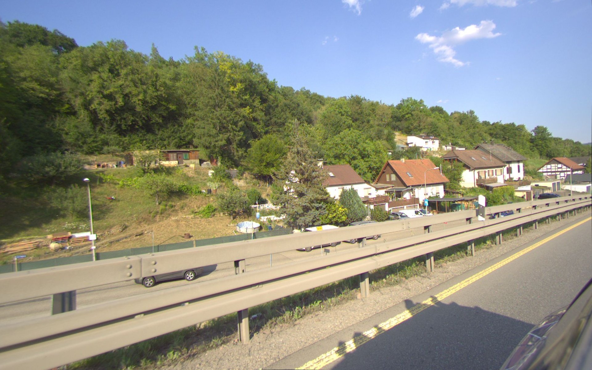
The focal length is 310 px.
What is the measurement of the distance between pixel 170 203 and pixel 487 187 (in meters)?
52.8

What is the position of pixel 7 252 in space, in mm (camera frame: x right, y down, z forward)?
(-24730, 5967, 26648)

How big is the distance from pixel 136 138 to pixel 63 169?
2003 centimetres

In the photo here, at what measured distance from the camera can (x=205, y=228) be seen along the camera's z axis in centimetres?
3804

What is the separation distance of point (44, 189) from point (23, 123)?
48.9 feet

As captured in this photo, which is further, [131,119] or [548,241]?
[131,119]

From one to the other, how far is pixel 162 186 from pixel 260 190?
14.9 meters

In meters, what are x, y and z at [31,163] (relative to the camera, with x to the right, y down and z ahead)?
(-30.63, -2.01, 36.03)

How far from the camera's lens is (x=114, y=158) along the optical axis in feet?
164

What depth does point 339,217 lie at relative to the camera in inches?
1353

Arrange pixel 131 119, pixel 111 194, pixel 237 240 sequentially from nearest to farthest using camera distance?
pixel 237 240
pixel 111 194
pixel 131 119

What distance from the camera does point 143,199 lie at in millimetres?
40575

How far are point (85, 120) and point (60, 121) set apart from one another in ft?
17.0

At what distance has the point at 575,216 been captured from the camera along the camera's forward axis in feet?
45.4

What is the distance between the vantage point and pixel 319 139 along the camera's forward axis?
71.2 metres

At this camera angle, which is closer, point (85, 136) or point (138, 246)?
point (138, 246)

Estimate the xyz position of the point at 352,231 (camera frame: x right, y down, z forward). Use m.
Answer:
(6.40, 5.04, 32.36)

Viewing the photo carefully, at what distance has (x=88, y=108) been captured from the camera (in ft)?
173

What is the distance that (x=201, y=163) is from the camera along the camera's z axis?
2226 inches

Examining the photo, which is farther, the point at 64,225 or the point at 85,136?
the point at 85,136

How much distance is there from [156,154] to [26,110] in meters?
24.4

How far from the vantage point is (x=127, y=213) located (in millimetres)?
36637

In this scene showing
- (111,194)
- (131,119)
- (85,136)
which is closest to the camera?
(111,194)
